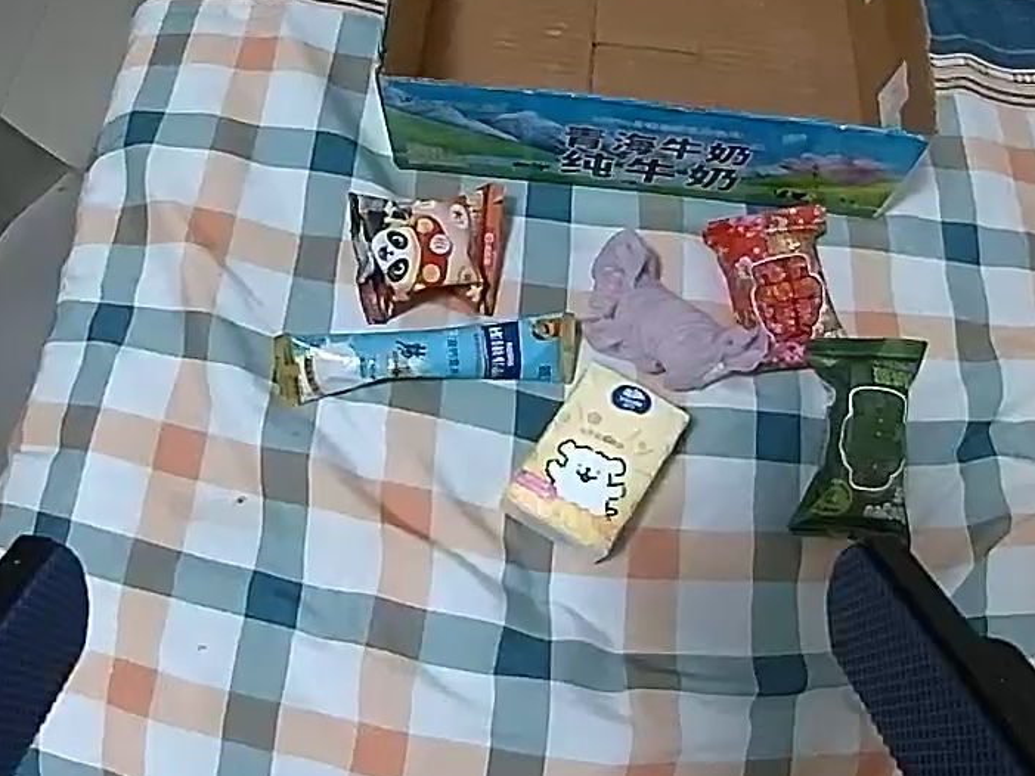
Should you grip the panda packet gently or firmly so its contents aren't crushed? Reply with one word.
Gently

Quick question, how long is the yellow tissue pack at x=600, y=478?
101 mm

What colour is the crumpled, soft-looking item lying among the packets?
Pale purple

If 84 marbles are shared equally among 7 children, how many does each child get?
Each child gets 12 marbles.

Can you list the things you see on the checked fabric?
Open cardboard box, panda packet, blue stick pack, yellow pack with a cartoon animal, crumpled cloth-like item, red packet, green packet

